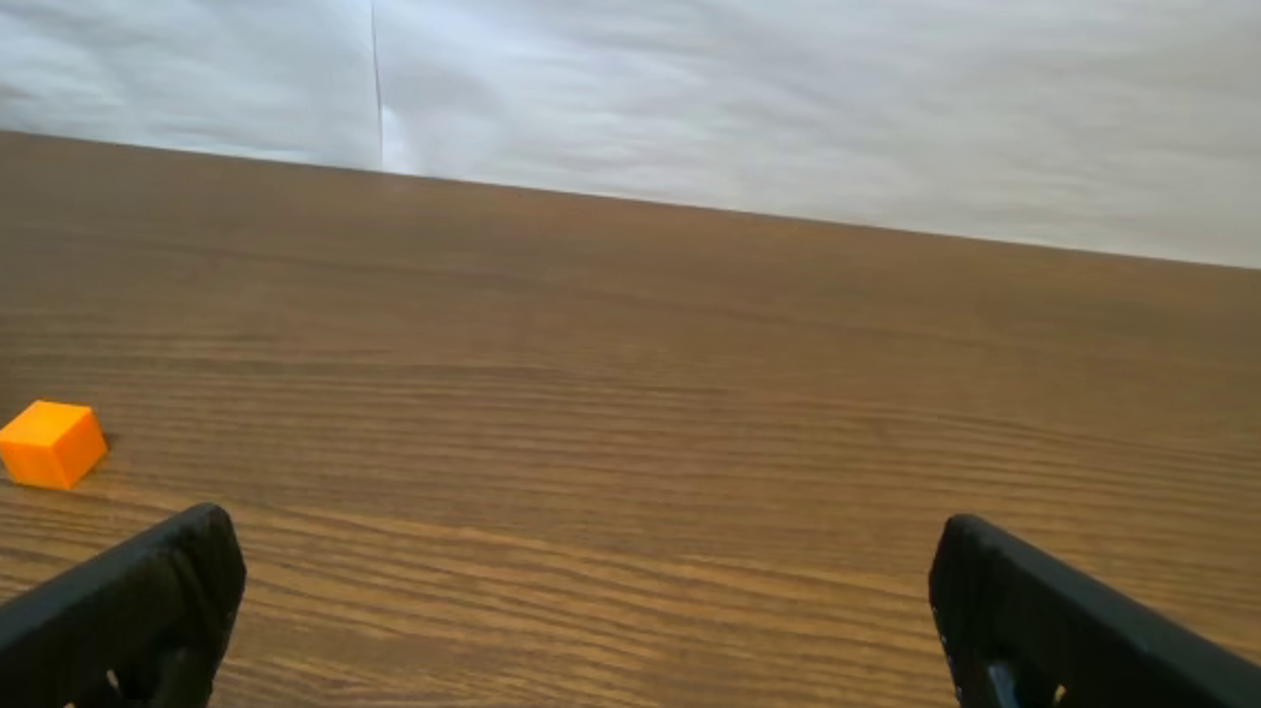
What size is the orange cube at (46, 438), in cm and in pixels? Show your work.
Actual size ≈ 3.8 cm
Edge pixels: (22, 414), (84, 476)
Size in the image = √((84 - 22)² + (476 - 414)²) = 88 px
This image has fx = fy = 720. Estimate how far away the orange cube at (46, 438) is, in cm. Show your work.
Depth = focal length · actual size / size in the image = 720 · 3.8 / 88 = 31.1 cm
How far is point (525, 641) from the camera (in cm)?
27.0
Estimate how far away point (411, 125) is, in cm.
61.9
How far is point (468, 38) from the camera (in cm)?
57.3
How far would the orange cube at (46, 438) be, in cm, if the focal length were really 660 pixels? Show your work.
Depth = focal length · actual size / size in the image = 660 · 3.8 / 88 = 28.5 cm
